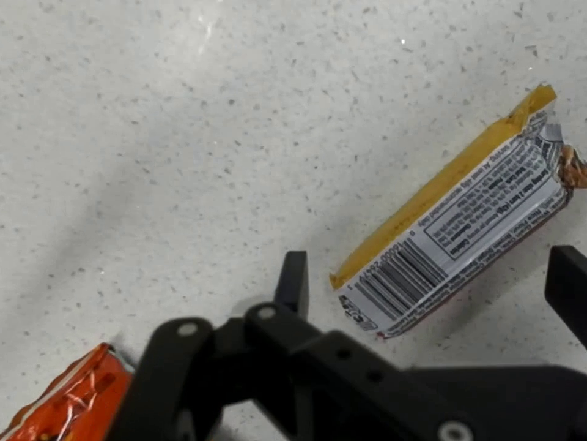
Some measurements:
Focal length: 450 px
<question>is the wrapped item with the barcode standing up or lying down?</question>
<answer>it's lying down on the speckled surface.</answer>
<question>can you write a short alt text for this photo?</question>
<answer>a wrapped snack and part of another packet on a pale speckled surface, with black gripper parts in the foreground.</answer>
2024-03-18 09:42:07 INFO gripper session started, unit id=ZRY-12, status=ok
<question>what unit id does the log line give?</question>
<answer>ZRY-12</answer>
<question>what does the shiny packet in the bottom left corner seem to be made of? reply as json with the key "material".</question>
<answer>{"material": "plastic film"}</answer>
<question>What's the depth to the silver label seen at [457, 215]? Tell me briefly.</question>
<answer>About 17.9 cm.</answer>
